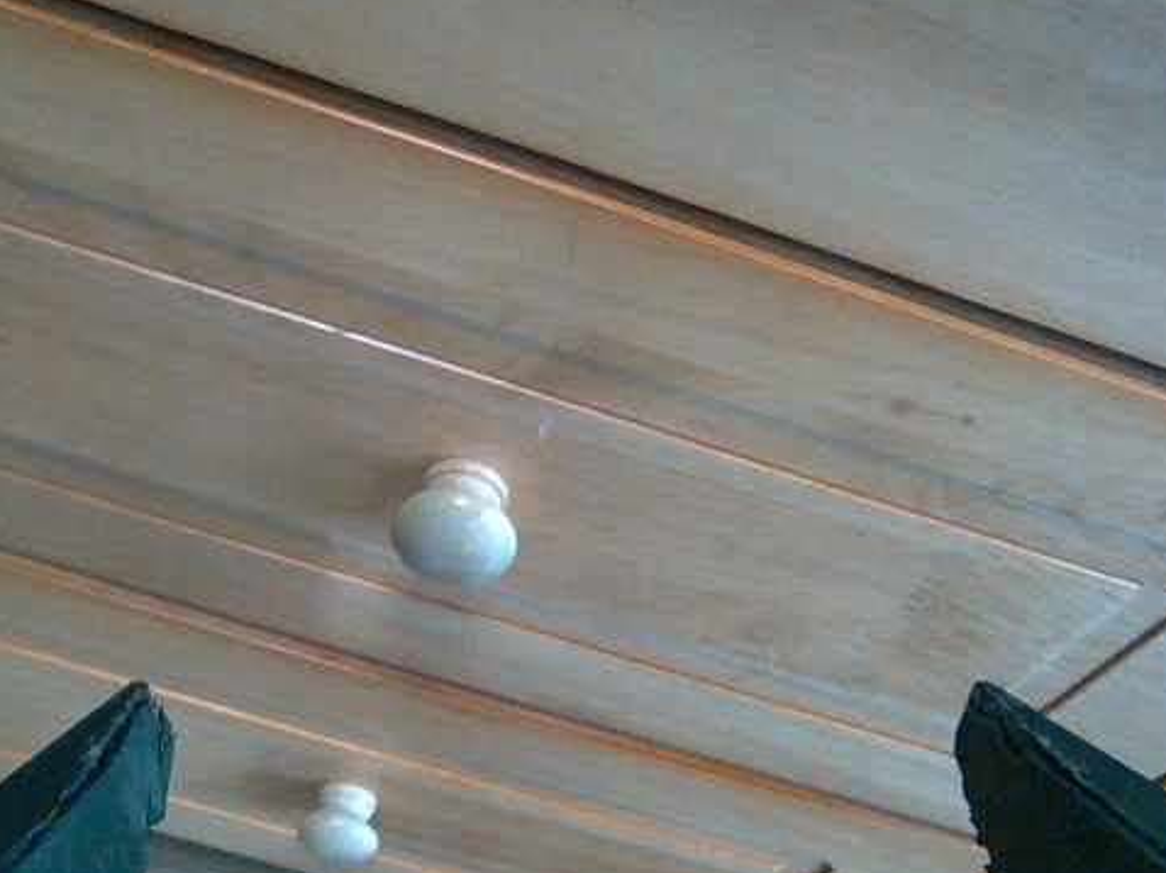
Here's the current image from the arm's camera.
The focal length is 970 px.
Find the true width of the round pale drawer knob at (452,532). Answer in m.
0.023 meters.
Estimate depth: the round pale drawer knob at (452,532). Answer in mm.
188 millimeters.
